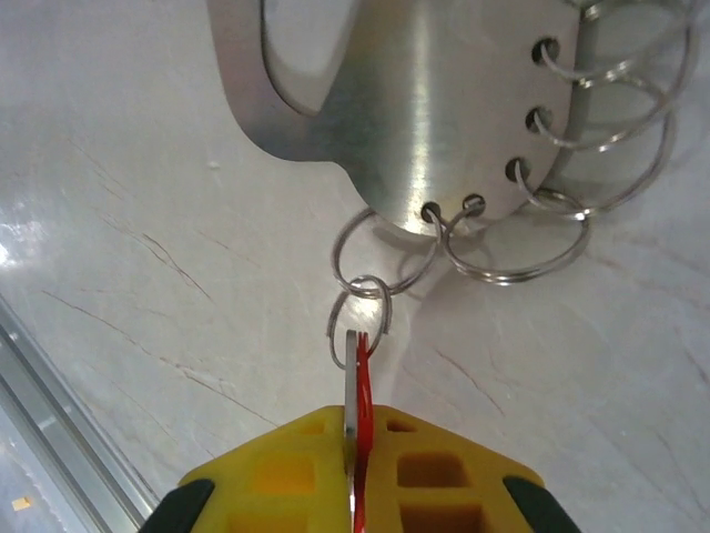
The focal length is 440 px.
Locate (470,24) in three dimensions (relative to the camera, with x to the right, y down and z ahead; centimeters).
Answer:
(2.2, -4.3, 7.7)

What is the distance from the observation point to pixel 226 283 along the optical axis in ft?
0.401

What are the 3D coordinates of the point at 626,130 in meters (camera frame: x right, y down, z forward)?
(0.044, -0.022, 0.069)

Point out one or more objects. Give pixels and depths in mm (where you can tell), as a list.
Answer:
- keyring [444,110]
- keys [355,365]: 72 mm

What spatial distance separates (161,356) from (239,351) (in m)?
0.037

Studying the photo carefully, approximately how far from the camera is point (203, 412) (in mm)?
140

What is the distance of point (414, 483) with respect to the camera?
0.241 ft

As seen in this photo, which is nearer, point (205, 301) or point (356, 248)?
point (356, 248)

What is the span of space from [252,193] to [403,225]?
0.138ft

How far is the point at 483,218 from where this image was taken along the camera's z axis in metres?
0.083

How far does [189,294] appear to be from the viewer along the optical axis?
131 millimetres

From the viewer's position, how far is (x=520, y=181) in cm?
7.8

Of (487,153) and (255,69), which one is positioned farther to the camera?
(255,69)

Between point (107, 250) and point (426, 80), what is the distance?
12.1cm

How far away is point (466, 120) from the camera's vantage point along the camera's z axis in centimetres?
8.1

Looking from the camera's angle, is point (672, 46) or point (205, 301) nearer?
point (672, 46)

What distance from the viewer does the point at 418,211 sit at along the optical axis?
0.292 feet

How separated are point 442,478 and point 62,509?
0.227 m
